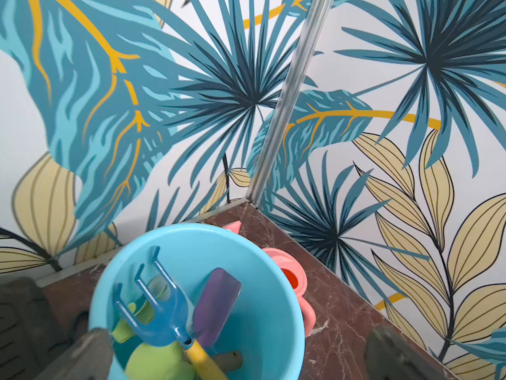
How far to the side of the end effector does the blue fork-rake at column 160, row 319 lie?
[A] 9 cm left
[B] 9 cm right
A
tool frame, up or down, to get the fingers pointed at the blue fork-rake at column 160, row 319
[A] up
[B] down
B
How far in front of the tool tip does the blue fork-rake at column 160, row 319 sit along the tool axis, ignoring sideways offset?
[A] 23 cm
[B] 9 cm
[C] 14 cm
C
